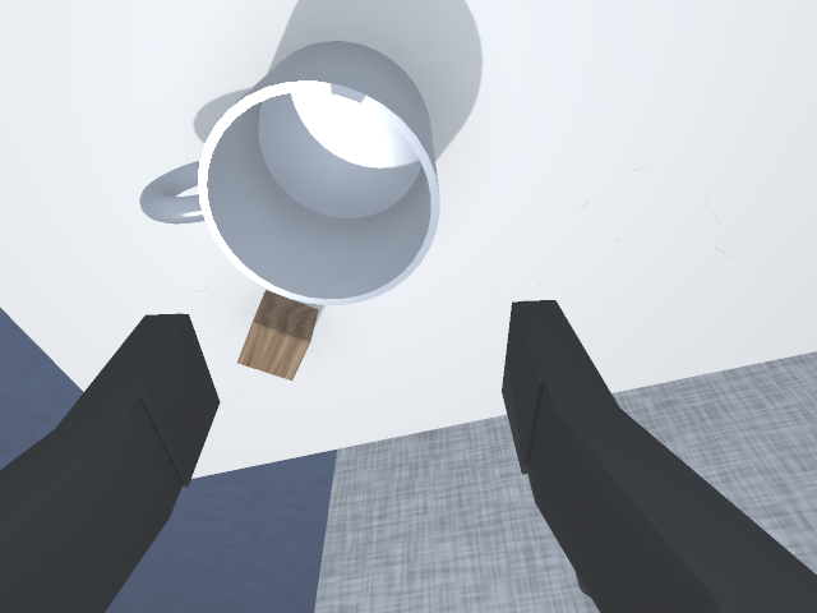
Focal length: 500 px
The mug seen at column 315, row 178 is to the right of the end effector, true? No.
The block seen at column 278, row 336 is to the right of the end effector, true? No.
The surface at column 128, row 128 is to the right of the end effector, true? No.
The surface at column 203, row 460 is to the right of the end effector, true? No.
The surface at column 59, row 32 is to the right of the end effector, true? No.
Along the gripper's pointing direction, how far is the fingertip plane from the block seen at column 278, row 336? Close to 0.133 metres.
